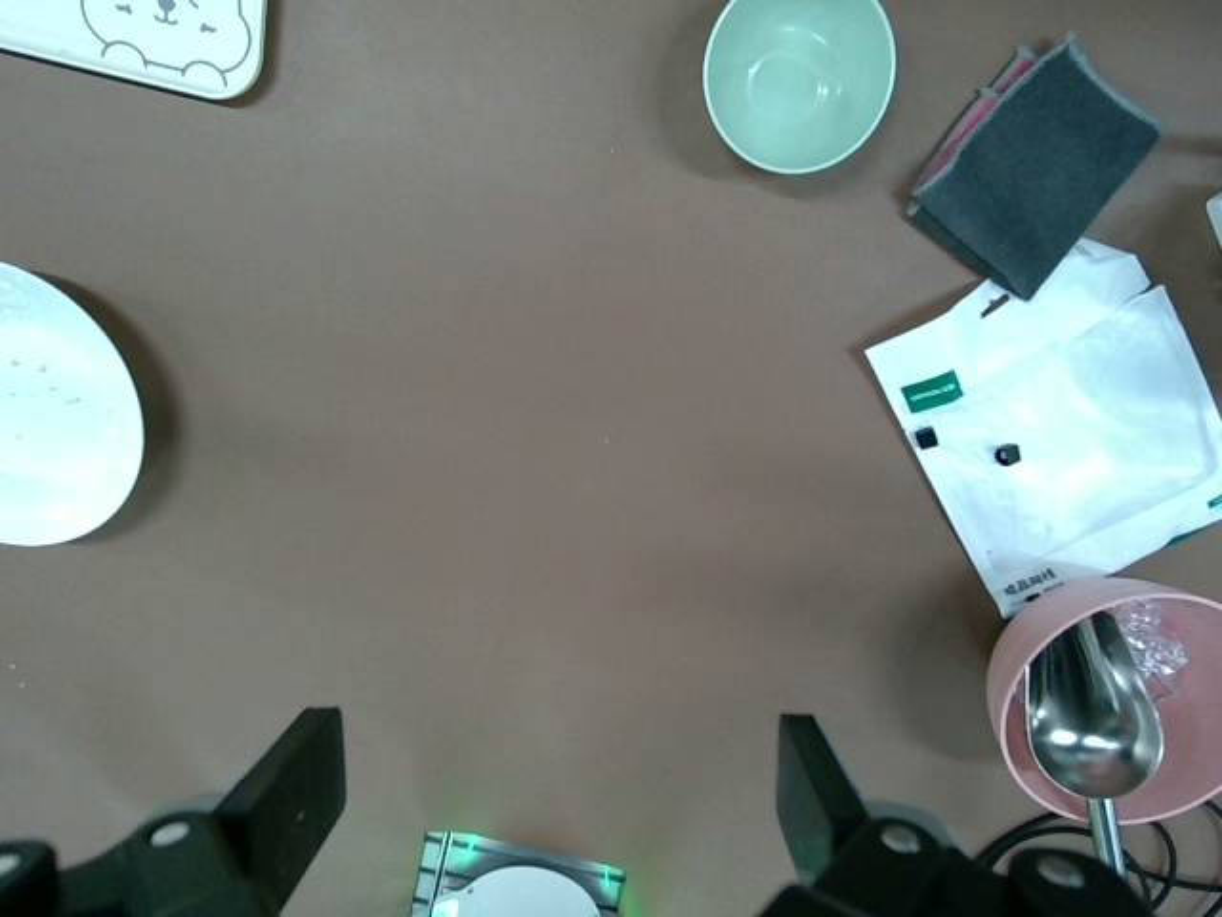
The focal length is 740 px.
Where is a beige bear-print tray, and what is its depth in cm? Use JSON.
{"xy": [184, 46], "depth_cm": 51.2}
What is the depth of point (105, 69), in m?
0.52
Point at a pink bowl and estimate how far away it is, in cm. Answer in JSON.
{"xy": [1186, 778], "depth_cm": 57.9}
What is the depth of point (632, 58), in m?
0.51
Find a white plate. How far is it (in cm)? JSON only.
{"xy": [69, 405], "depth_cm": 58.1}
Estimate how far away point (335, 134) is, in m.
0.53
